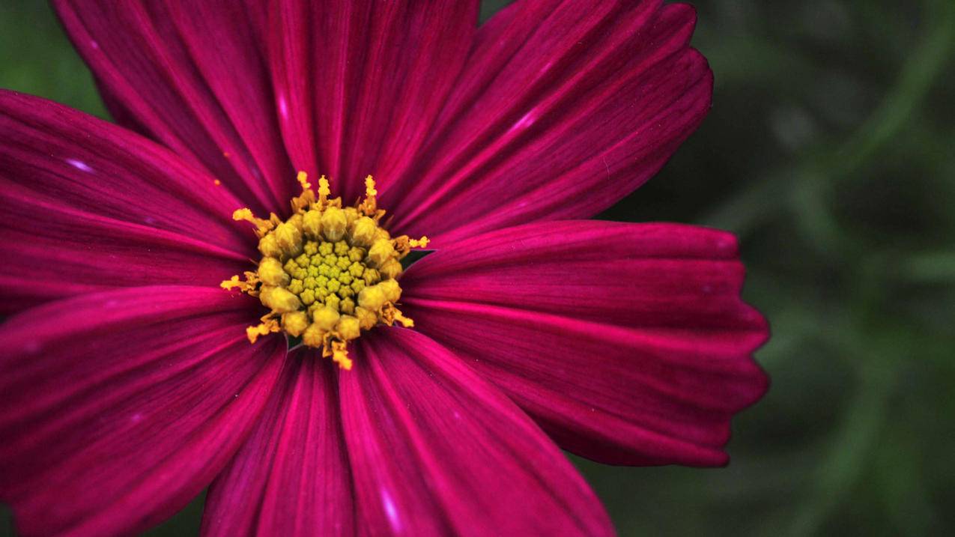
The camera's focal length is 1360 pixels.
Question: width of the pink petal located at (601, 331) in millimeters?
Answer: 17 mm.

Question: How much jaw opening does the disc floret located at (326, 269) require?
A. 25 mm
B. 15 mm
Answer: B

Question: Could you tell me how far apart the disc floret located at (326, 269) and the pink petal located at (601, 331) really are in millimeters?
Answer: 23 mm.

Question: How long is the pink petal located at (601, 331) at its longest point?
A. 28 mm
B. 16 mm
Answer: A

